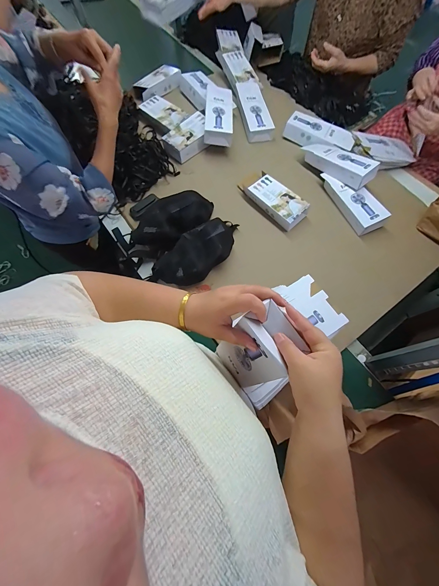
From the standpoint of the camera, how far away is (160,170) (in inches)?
34.31

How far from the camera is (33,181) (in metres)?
0.520

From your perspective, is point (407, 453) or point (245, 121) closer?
point (407, 453)

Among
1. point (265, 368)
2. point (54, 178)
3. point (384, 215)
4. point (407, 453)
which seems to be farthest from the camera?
point (384, 215)

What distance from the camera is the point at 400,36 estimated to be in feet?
3.007

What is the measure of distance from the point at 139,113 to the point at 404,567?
4.965 feet

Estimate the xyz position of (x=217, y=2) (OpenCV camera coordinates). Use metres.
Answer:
(-0.006, -1.075, 0.955)

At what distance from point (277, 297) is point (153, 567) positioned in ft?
0.956

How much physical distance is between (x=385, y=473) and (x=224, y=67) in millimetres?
1423

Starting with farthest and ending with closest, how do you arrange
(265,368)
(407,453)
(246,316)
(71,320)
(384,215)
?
(384,215)
(407,453)
(265,368)
(246,316)
(71,320)

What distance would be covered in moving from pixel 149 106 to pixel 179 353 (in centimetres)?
98.3

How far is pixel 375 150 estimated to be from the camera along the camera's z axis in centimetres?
88.4

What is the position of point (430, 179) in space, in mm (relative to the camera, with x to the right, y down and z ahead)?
(785, -422, 960)

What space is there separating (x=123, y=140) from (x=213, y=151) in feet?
1.031

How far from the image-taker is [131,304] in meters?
0.391

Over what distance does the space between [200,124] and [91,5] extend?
3.034 feet

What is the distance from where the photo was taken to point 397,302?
719 mm

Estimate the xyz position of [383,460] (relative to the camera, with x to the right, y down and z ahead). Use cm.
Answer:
(40.2, 41.0, 63.2)

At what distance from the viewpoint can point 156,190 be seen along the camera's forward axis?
87.4 centimetres

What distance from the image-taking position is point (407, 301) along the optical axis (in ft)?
2.943

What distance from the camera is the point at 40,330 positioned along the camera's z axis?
0.849 feet

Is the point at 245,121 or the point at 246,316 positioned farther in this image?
the point at 245,121
